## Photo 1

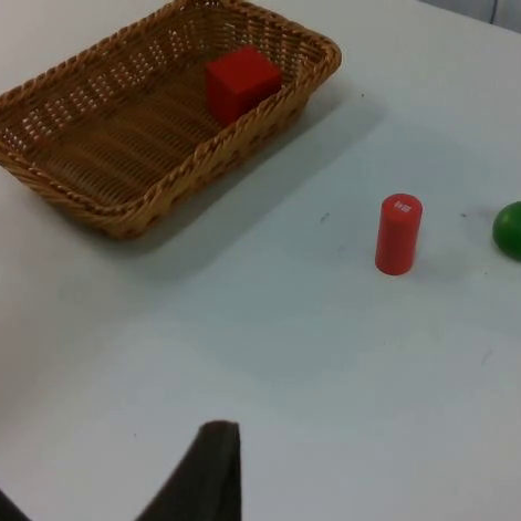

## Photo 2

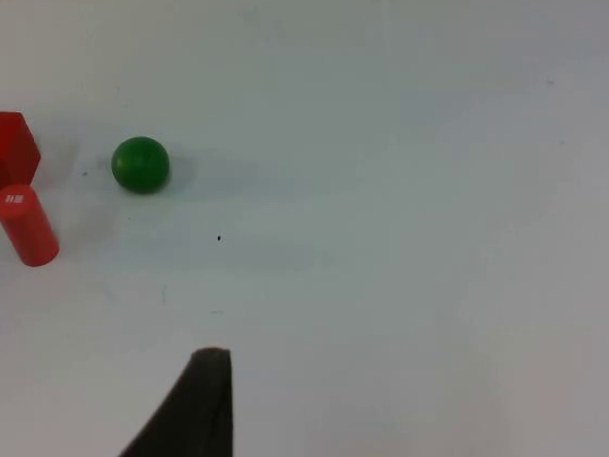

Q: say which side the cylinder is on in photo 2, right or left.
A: Left
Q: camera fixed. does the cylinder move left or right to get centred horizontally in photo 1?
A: Left
